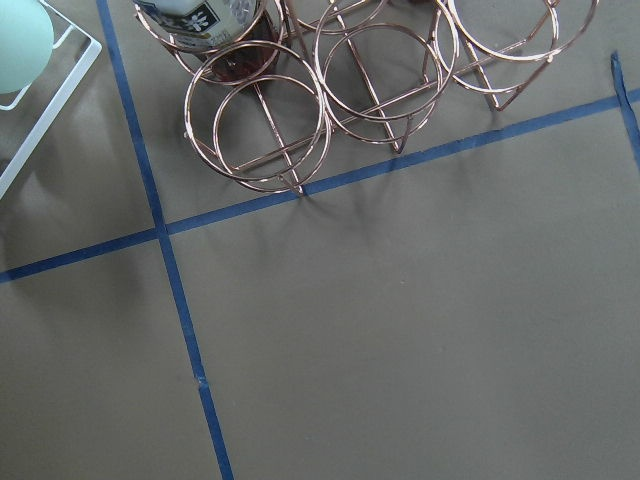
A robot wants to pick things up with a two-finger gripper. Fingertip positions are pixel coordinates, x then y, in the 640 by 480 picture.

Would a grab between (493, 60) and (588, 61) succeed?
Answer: Yes

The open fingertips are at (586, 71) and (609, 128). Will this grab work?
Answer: No

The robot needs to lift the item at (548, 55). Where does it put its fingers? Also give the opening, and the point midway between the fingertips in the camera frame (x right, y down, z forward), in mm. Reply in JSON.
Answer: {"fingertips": [[533, 45], [556, 87]], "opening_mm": 30, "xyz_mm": [143, -113, 296]}

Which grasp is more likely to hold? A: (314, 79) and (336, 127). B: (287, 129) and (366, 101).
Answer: B

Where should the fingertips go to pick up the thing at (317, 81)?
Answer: [[303, 111], [348, 98]]

